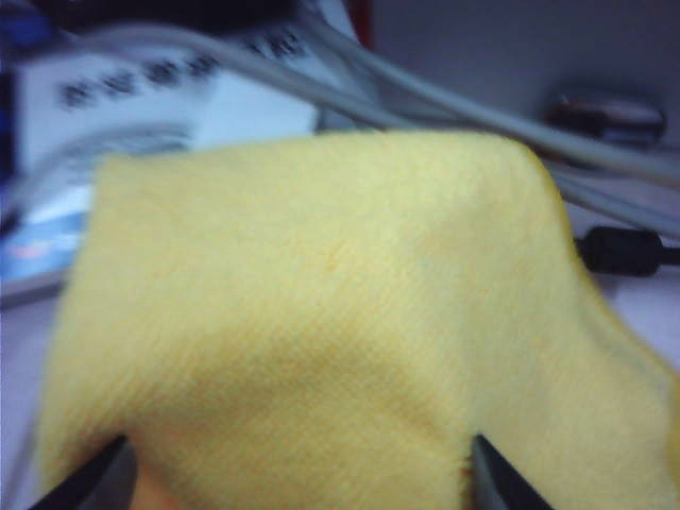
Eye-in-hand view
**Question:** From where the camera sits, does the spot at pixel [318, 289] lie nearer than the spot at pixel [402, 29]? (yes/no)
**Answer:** yes

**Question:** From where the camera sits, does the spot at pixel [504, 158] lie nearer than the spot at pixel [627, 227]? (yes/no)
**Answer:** yes

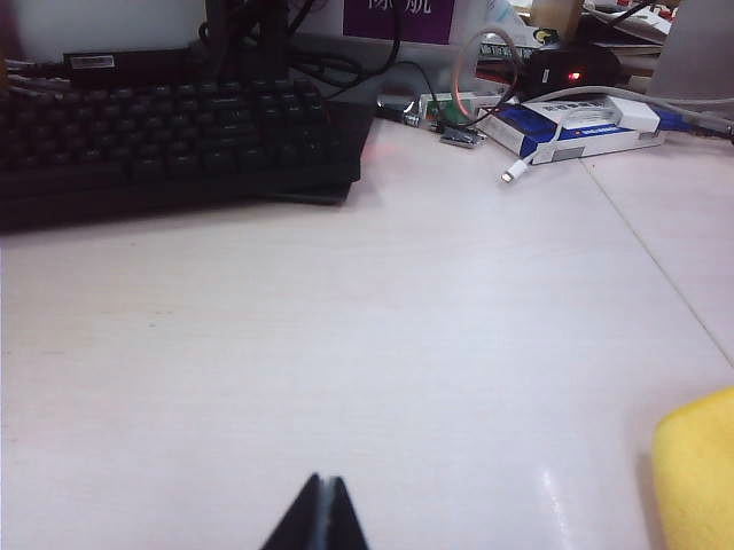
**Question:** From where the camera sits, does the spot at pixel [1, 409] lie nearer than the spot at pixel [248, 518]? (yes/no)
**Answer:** no

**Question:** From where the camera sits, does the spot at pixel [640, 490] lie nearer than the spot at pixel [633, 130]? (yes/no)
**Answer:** yes

